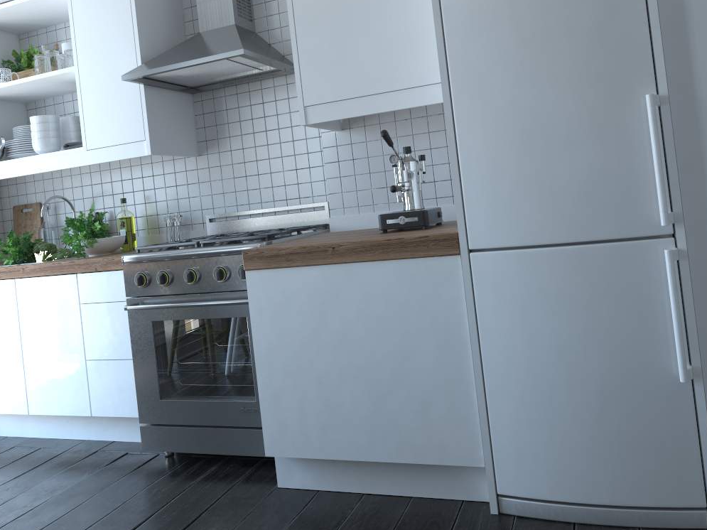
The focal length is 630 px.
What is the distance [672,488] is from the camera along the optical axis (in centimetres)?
183

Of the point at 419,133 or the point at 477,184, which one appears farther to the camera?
the point at 419,133

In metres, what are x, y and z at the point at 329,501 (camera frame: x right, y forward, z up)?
(-0.08, 2.25, -0.80)

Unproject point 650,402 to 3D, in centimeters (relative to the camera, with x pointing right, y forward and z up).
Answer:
(83, 181, -38)

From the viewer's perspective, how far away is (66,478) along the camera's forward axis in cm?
272

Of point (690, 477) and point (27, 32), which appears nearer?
point (690, 477)

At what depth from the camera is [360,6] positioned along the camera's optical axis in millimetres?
2284

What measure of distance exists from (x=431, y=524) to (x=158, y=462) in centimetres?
131

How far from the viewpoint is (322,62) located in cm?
237

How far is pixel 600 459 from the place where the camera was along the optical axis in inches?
73.7

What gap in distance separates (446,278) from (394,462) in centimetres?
68

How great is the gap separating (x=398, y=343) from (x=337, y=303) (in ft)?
0.80

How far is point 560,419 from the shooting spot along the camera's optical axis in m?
1.90

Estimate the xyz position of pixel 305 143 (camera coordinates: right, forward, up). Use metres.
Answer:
(-0.23, 3.01, 0.59)

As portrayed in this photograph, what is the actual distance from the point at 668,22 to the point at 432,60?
79 cm

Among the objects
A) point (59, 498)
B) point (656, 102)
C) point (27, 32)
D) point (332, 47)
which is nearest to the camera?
point (656, 102)

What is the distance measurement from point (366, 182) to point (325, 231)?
1.07 ft

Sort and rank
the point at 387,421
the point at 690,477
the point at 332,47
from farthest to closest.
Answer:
the point at 332,47 > the point at 387,421 > the point at 690,477

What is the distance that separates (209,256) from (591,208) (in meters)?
1.45

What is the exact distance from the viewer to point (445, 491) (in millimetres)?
2162

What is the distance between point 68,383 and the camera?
307cm

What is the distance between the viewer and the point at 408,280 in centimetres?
204

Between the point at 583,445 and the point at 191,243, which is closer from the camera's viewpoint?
the point at 583,445
